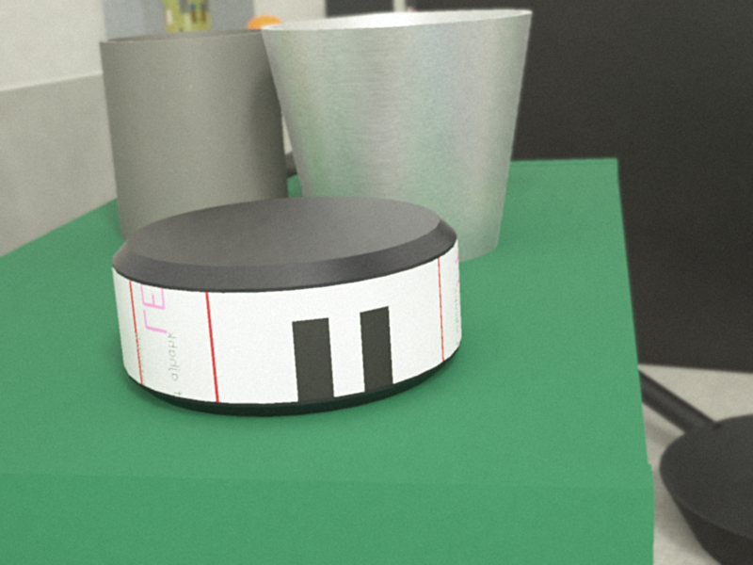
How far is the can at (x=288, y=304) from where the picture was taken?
about 9.8 inches
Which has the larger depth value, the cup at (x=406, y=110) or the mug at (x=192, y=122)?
the mug
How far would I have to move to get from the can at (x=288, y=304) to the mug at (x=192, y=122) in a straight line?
about 7.3 inches
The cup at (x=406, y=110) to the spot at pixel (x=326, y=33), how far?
about 1.3 inches
